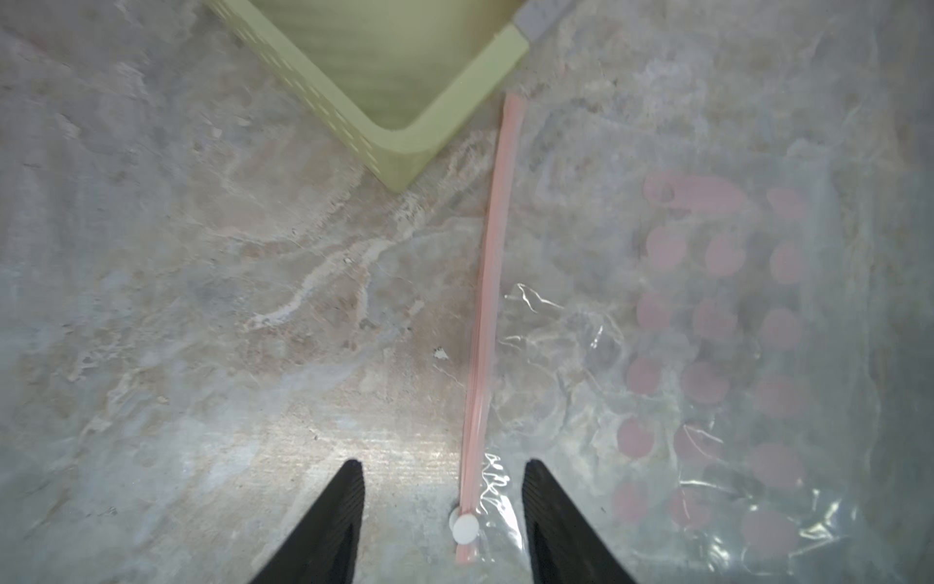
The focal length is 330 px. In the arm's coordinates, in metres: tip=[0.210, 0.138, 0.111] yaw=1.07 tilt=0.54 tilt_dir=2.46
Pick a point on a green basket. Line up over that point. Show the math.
Green basket: pixel (394, 67)
Going straight down, the gripper lands at: (429, 393)
Gap right in the image ≈ -0.024 m
Gap up in the image ≈ 0.188 m
Image right, in the arm's axes = (cos(yaw), sin(yaw)) = (cos(1.07), sin(1.07)) = (0.480, 0.877)
Image up, in the arm's axes = (-sin(yaw), cos(yaw)) = (-0.877, 0.480)
Move = gap right × image right + gap up × image up = -0.024 × (0.480, 0.877) + 0.188 × (-0.877, 0.480) = (-0.176, 0.069) m
Goal = tip + move = (0.210, 0.138) + (-0.176, 0.069) = (0.034, 0.207) m
Distance to move = √((-0.176)² + 0.069²) = 0.189 m
Lined up already (within 0.02 m)? 0.189 ≥ 0.02, so no
